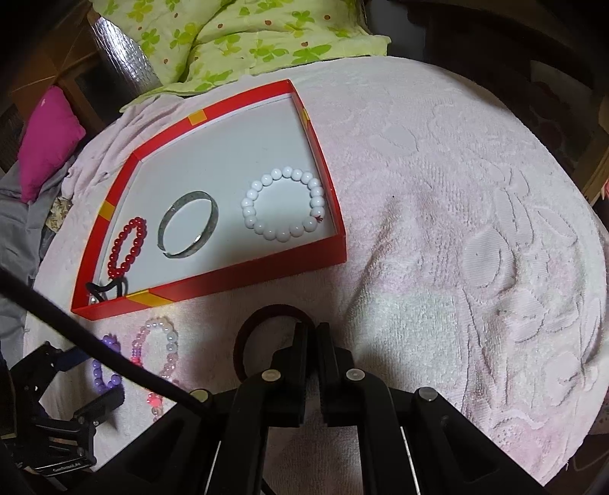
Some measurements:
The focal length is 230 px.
Q1. Order the red box at (228,282) and the spot at pixel (196,99) by distance to the camera: which is closest?
A1. the red box at (228,282)

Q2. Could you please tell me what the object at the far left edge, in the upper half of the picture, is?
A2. It is a pillow.

Q3. Measure the straight-line distance from the spot at pixel (151,369) to the red box at (228,282).
A3. 9.4 cm

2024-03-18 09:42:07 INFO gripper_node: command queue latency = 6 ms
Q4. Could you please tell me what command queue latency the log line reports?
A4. The log line reports a command queue latency of 6 ms.

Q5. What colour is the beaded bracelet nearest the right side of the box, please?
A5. White

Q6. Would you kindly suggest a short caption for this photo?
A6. Bracelets in and around a shallow box

Q7. How far is the spot at pixel (137,266) from me, looking through this camera?
A7. 17.2 cm

